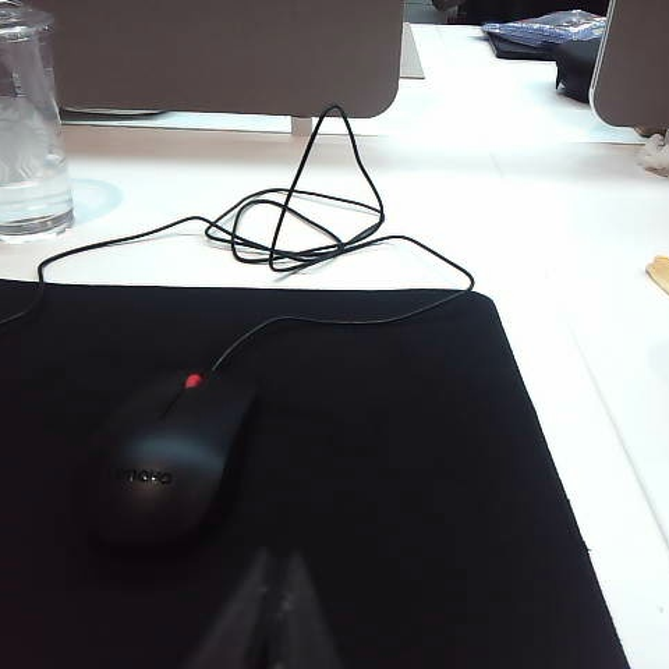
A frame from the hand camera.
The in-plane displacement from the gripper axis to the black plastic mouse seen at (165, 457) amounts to 63 millimetres left and 91 millimetres down.
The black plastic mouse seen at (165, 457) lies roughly 165 millimetres from the fingertips.
